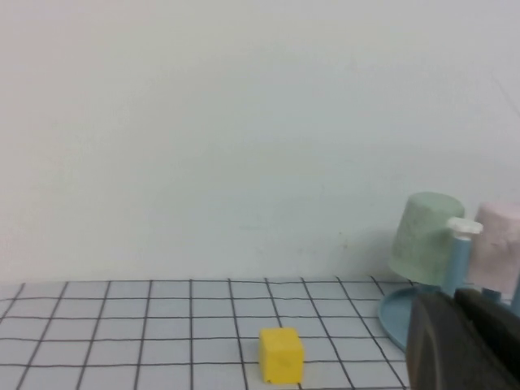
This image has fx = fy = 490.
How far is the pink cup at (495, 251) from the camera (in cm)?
50.7
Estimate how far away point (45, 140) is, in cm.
55.4
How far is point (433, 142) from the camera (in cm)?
62.4
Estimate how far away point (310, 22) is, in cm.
55.4
